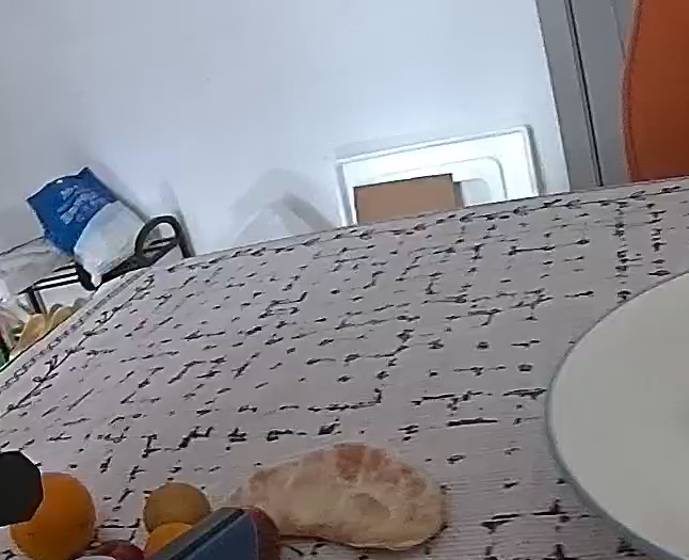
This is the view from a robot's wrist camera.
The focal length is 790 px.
pixel (192, 89) depth from viewpoint:
196 cm
distance between pixel (613, 523) and pixel (573, 185):
165 cm
pixel (573, 185) depth from viewpoint:
174 cm
Euclidean distance pixel (359, 282) to pixel (14, 424):
23 cm
pixel (482, 123)-pixel (613, 523) closer to camera:
pixel (613, 523)
pixel (359, 282) observed depth:
50 cm
camera range to pixel (14, 424):
45 cm
pixel (497, 131) depth from viewpoint:
177 cm
